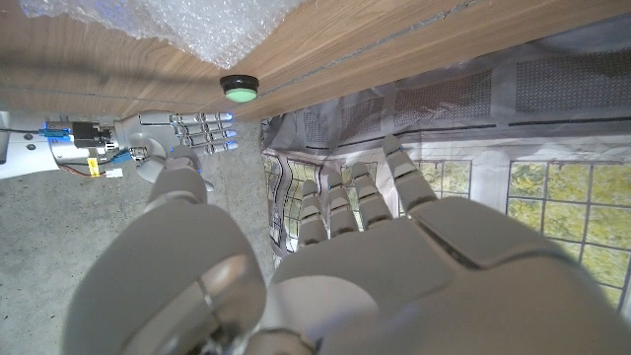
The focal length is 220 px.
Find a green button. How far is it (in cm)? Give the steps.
Position in the image: (237, 94)
Edge pixels: (223, 89), (257, 89)
Span in the image = 257 − 223 = 34 px
True span ≈ 7.6 cm
Distance = focal length × true span ÷ span in the image = 220 × 7.6 ÷ 34 = 49.2 cm
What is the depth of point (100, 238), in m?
0.690
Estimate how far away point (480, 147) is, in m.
0.482
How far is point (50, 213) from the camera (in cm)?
61.5
